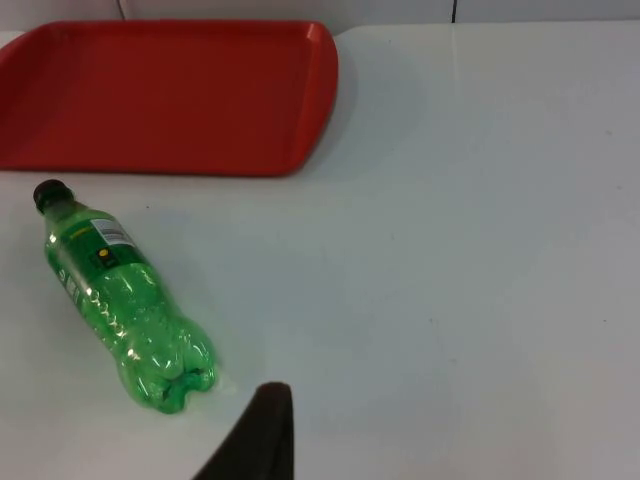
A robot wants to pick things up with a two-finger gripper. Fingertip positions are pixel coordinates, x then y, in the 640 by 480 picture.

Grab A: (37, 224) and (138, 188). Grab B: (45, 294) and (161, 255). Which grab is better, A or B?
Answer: B

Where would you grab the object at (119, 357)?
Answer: [[56, 305], [154, 251]]

